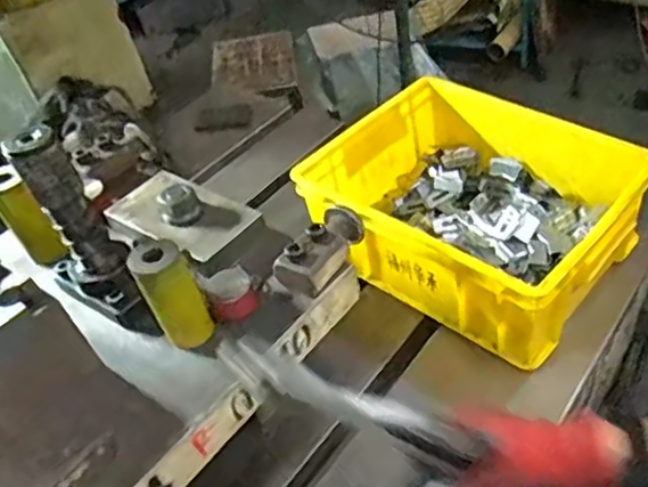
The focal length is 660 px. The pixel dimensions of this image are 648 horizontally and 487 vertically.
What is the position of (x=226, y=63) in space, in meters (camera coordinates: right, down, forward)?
(-0.260, -0.501, 1.922)

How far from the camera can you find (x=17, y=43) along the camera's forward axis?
993mm

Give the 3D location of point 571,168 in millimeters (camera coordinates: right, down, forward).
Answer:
(307, -94, 781)

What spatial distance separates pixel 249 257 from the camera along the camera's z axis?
2.209 ft

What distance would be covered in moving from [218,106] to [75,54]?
0.699 ft

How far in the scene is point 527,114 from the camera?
793mm

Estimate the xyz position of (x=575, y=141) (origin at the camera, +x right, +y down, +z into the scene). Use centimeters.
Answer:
(30.5, -12.3, 75.9)

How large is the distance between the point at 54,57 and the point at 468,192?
62.7cm

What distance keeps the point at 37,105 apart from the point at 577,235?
757 mm

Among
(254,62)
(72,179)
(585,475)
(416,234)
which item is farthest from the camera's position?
(254,62)

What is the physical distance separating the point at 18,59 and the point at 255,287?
580 millimetres

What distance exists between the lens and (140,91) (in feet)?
3.625

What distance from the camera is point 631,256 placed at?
747mm

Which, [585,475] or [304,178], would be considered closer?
[585,475]

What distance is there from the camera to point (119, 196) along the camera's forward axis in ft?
2.520

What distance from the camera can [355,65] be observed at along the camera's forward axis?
228.8 cm

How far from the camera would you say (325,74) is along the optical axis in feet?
7.693

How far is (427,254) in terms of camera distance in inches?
26.13

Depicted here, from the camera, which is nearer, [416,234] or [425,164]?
[416,234]

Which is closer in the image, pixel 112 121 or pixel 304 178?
pixel 304 178

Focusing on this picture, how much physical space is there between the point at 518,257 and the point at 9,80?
760 millimetres

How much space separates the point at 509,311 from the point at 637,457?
0.821ft

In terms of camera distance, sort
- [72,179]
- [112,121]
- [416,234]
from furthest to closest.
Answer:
[112,121]
[416,234]
[72,179]
